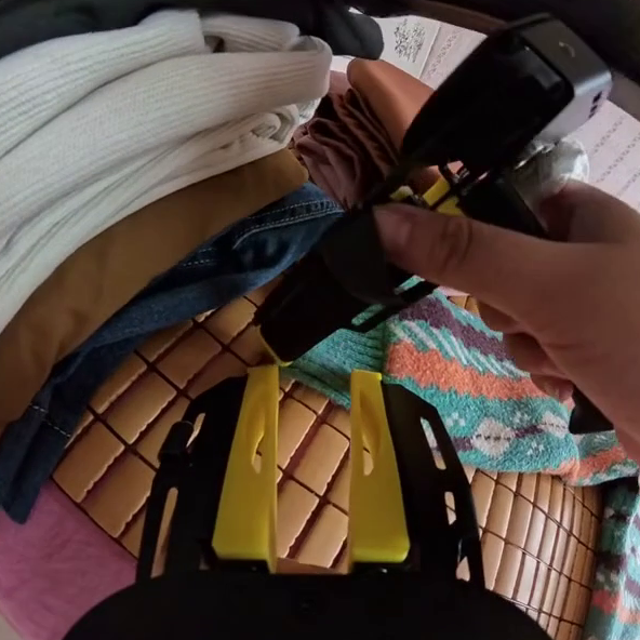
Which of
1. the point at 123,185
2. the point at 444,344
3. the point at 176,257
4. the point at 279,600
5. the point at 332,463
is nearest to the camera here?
the point at 279,600

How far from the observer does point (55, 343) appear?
122 millimetres

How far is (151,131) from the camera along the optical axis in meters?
0.098

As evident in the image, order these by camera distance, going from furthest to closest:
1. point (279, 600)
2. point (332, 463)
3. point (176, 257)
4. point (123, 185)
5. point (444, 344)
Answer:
1. point (444, 344)
2. point (332, 463)
3. point (176, 257)
4. point (123, 185)
5. point (279, 600)

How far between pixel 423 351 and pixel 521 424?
0.480 ft

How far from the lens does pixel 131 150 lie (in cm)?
9.7

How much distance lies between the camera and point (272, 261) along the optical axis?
0.767 feet

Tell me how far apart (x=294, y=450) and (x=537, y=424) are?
274 millimetres

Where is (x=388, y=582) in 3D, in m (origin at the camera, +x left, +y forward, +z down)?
(-0.013, 0.043, 0.049)

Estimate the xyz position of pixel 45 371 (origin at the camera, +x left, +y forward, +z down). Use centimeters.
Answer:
(14.7, 12.2, 2.1)

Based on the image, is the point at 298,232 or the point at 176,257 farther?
the point at 298,232

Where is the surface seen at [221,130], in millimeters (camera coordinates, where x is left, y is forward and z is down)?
(53, 147, -105)

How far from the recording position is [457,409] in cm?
27.1

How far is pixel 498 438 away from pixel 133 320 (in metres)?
0.335

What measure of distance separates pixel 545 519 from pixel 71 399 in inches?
19.59

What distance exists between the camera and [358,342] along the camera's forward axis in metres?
0.280

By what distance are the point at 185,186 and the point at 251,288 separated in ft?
0.287

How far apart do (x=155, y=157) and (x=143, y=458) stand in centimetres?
18.2

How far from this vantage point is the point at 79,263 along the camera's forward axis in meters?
0.126

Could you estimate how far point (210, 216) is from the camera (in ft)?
0.606

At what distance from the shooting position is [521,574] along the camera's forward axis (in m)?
0.211

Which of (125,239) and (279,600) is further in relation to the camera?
(125,239)

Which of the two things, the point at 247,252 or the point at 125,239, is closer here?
the point at 125,239
